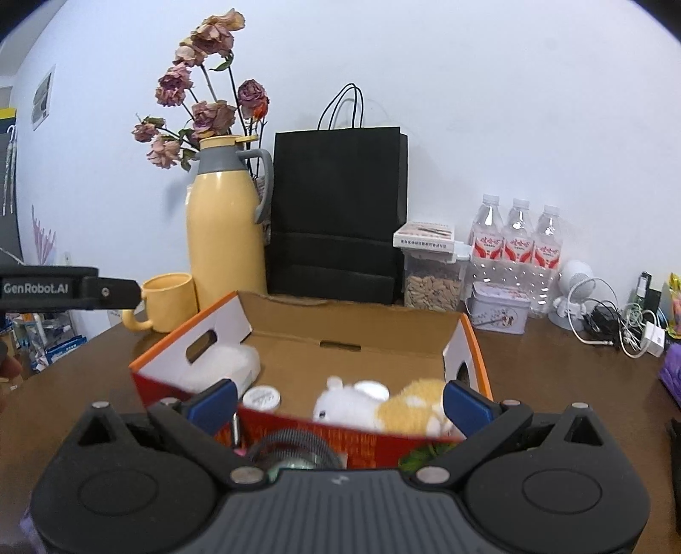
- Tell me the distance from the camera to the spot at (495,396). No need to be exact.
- roughly 35 centimeters
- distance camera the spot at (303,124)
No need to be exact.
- roughly 61 centimeters
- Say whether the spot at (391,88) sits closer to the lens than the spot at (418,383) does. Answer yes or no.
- no
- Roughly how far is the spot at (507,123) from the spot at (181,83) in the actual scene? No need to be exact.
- roughly 62 centimeters
